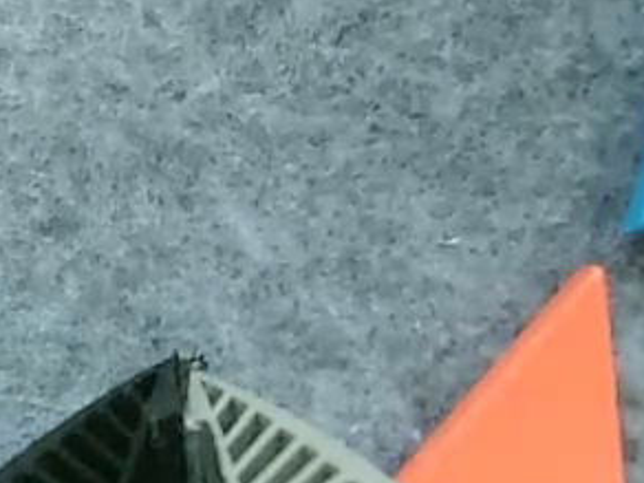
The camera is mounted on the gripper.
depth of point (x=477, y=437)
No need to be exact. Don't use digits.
Twelve centimetres.

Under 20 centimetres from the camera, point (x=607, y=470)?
Yes.

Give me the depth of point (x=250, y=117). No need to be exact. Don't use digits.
Thirteen centimetres.

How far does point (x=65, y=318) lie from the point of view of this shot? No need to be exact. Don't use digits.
Thirteen centimetres.

